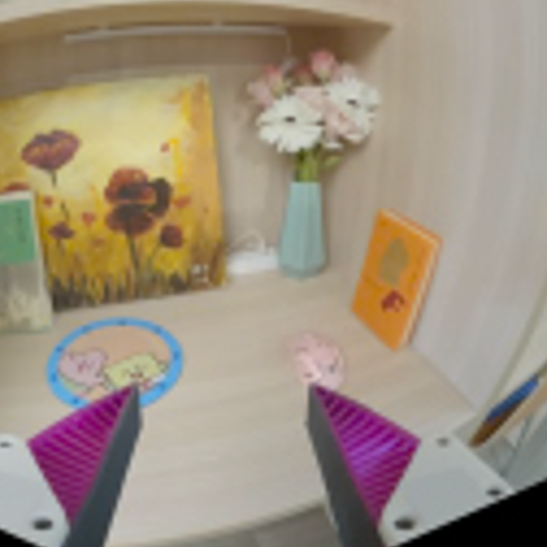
I want to know how far point (475,358) is from the camera. Report lengths in cm.
~47.4 cm
I want to know how far point (128,310) is from the camera. Report lengths in cm.
~65.5 cm
I want to know how far point (162,271) is from the camera. Report lengths in cm.
~67.4 cm
